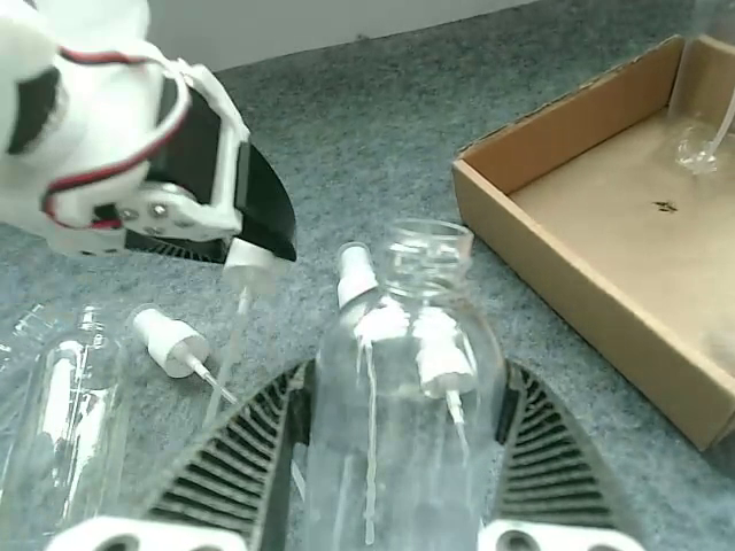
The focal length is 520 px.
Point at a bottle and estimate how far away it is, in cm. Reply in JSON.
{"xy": [411, 366], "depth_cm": 10.4}
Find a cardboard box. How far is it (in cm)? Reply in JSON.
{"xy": [578, 194], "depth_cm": 27.0}
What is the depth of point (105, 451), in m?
0.232
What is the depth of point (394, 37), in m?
0.411
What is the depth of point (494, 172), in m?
0.264
